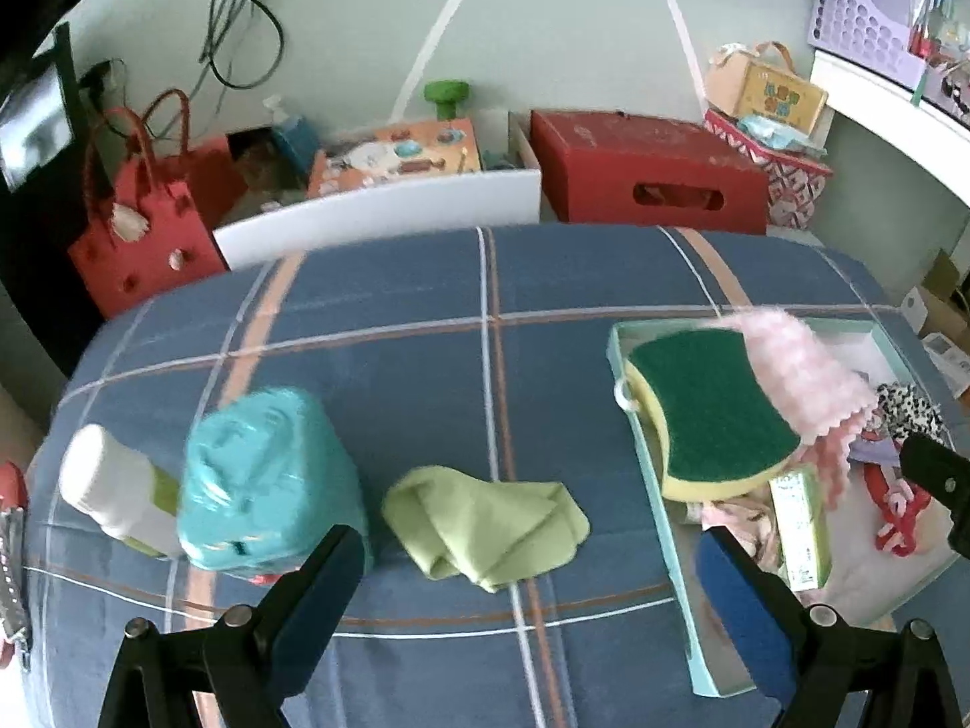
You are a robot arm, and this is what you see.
Q1. Which way should the camera pan to bring the tray at pixel (x=646, y=437) to the middle of the frame: right or left?
A1. right

Q2. Which half of the frame is the better place to drop a tool that must not touch the part of the red box at pixel (x=649, y=169), right or left?
A2. left

